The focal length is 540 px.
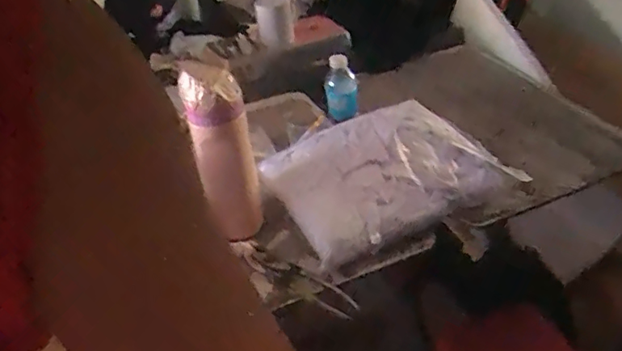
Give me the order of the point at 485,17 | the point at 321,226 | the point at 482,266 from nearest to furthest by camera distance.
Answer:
the point at 321,226 < the point at 485,17 < the point at 482,266

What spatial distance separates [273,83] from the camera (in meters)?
1.284

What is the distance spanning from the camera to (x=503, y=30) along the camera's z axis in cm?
120.0

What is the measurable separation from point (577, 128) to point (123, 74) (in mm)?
1070

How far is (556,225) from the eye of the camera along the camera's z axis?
1270mm

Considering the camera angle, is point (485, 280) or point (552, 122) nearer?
point (552, 122)

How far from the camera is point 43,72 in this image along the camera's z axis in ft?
0.786

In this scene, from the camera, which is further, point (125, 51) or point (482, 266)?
point (482, 266)

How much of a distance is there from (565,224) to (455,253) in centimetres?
28.2

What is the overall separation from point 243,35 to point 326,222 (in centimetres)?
67.1

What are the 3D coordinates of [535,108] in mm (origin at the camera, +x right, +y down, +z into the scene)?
(476, -141, 1152)

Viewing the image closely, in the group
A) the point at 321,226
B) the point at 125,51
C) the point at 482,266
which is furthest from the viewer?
the point at 482,266

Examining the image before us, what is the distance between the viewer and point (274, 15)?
4.201 feet

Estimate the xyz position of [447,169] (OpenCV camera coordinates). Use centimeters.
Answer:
(21.2, -0.9, 84.3)

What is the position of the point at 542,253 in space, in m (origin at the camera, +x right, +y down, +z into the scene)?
(0.558, 0.188, 1.314)

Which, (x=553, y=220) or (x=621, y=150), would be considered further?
(x=553, y=220)

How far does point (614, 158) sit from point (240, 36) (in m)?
0.856

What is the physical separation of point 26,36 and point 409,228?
0.642 m

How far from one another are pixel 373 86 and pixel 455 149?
78.0 cm

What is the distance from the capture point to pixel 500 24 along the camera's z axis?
1206 millimetres

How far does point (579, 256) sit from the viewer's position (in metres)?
1.273

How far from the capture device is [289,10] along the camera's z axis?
1.288m

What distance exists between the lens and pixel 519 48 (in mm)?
1149
